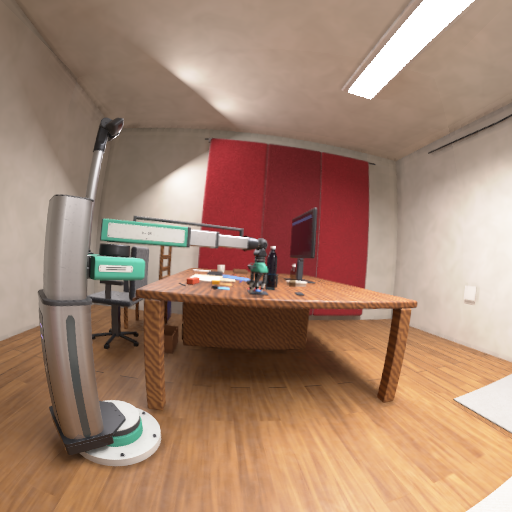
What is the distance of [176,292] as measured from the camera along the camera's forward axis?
1.341m

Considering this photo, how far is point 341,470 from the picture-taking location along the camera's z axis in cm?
88.9

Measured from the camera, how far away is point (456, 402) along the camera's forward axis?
1319mm

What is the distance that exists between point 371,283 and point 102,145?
14.390 feet

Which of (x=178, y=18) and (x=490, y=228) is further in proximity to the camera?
(x=490, y=228)

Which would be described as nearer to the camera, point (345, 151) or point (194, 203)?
point (194, 203)

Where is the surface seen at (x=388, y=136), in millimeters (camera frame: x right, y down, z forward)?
(2084, -1880, 3497)

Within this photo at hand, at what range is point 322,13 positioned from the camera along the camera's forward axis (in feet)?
4.843

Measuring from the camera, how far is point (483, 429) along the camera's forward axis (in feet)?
3.033

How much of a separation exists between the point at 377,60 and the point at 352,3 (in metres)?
0.710

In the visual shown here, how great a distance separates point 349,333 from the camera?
11.103 feet

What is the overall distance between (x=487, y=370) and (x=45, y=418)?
3526 millimetres

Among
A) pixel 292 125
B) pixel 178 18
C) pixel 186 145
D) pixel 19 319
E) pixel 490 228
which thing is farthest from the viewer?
pixel 186 145

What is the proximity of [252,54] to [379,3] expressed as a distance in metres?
1.358

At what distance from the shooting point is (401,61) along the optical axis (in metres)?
1.776

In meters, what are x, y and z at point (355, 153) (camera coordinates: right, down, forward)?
(1.788, -1.842, 4.269)

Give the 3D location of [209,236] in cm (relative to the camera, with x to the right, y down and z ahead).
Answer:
(-22.2, -9.3, 124.7)

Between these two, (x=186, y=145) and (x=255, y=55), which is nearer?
(x=255, y=55)

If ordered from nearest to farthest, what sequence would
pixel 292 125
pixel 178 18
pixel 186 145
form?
1. pixel 178 18
2. pixel 292 125
3. pixel 186 145

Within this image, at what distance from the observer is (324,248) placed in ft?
13.124

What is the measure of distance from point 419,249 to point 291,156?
2.567 m

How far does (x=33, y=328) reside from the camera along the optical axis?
209.1cm

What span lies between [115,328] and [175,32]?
9.683 ft
